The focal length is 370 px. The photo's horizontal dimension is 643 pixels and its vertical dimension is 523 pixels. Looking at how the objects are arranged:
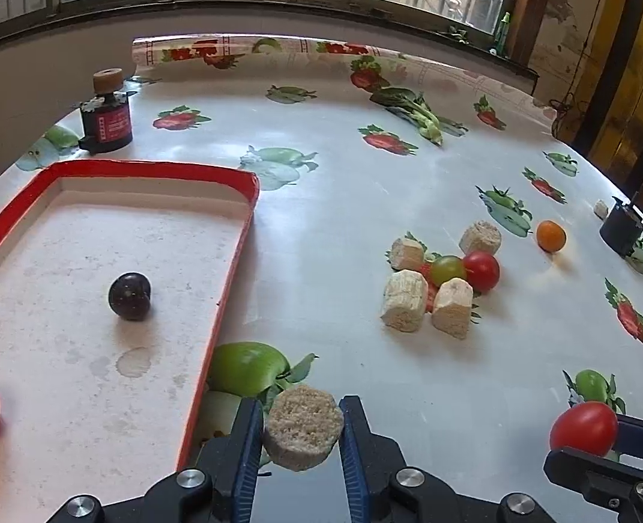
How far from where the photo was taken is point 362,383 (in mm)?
200

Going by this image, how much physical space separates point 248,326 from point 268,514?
4.31 inches

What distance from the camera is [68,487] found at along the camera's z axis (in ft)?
0.39

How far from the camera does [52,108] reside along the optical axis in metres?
1.23

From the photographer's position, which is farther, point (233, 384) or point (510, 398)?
point (510, 398)

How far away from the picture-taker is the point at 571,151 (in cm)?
64.2

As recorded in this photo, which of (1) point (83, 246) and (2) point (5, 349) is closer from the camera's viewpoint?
(2) point (5, 349)

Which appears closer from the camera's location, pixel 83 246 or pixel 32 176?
pixel 83 246

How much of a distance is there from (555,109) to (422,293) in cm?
160.2

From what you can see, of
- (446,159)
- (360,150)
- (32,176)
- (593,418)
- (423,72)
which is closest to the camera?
(593,418)

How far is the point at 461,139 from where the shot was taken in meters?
0.55

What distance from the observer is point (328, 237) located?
29.1cm

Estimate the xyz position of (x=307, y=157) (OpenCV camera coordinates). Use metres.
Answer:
(-0.014, -0.112, 0.388)

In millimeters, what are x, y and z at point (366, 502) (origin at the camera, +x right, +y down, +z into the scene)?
(11, 53, 69)

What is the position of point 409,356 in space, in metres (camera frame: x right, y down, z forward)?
(0.055, 0.057, 0.220)

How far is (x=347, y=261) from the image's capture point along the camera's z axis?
0.27 meters

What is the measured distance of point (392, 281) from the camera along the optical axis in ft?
0.79

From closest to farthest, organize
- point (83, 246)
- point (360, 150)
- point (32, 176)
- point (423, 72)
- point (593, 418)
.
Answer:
point (593, 418)
point (83, 246)
point (32, 176)
point (360, 150)
point (423, 72)

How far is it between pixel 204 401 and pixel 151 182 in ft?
0.67

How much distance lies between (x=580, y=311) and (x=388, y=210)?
21.3cm

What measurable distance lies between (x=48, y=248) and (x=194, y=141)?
210 millimetres

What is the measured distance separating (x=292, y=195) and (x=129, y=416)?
22.9 centimetres

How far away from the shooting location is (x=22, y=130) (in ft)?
4.12
